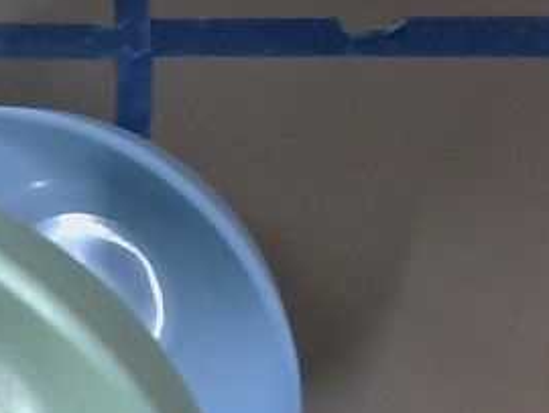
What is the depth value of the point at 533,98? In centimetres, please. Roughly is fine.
~24 cm.
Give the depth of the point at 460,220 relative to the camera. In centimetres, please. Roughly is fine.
~25 cm.
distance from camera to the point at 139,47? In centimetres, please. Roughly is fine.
~25 cm.
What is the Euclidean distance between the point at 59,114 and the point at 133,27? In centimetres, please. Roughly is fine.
~3 cm.
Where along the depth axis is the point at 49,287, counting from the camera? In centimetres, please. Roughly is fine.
~12 cm.
